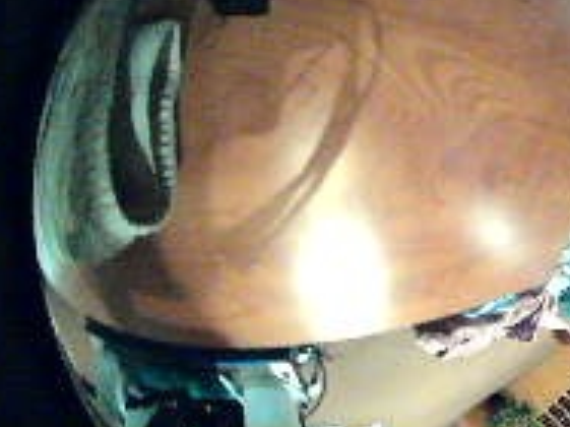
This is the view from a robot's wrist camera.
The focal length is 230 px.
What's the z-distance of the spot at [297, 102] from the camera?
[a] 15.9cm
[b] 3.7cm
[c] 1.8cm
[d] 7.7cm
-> [a]
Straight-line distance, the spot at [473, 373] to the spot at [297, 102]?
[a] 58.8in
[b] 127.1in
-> [b]
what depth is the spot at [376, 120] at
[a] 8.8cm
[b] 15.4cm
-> [b]
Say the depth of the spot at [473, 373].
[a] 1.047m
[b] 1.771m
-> [b]
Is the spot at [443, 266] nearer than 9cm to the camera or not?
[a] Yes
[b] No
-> [b]
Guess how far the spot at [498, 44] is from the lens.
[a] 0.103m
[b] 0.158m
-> [a]
